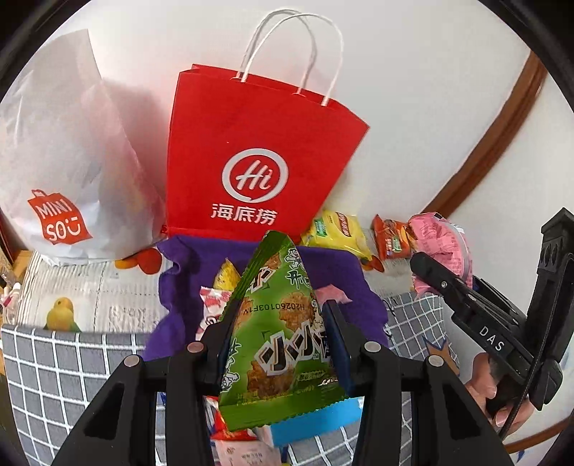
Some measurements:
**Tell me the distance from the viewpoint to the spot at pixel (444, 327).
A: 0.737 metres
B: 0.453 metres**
B

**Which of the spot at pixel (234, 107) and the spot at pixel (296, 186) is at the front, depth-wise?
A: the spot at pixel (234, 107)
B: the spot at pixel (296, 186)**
A

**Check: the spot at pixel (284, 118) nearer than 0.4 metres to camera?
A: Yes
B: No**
A

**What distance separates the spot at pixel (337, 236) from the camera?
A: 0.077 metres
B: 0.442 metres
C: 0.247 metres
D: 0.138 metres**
B

